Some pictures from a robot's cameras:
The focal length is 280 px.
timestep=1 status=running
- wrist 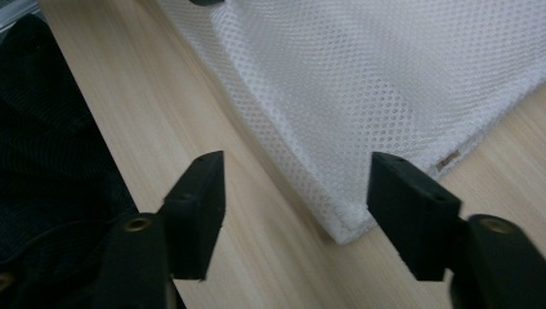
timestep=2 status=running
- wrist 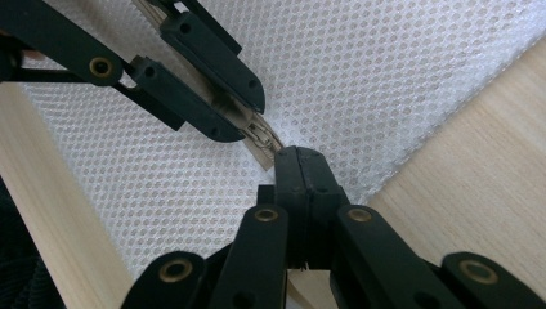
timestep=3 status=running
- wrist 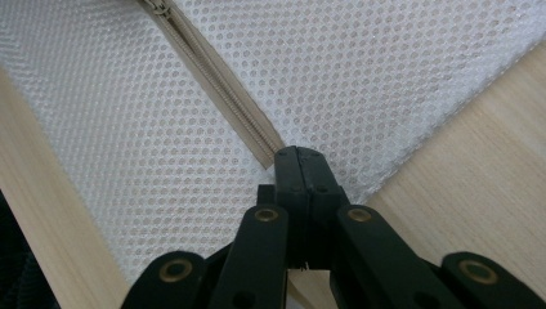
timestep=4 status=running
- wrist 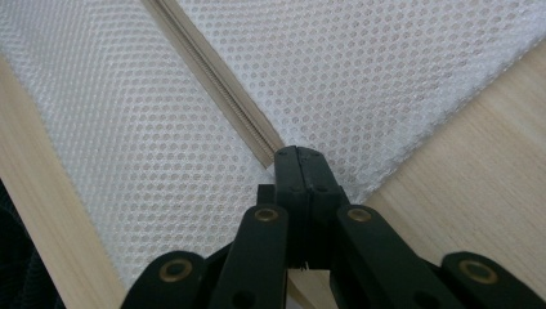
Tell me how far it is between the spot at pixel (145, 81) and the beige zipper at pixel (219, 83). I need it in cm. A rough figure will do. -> 4 centimeters or so.
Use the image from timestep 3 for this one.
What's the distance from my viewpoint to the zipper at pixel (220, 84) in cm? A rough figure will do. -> Approximately 12 centimeters.
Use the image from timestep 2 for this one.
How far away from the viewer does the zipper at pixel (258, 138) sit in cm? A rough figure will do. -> About 12 centimeters.
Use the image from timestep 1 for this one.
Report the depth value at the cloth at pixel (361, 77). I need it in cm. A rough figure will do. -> Estimated at 18 centimeters.
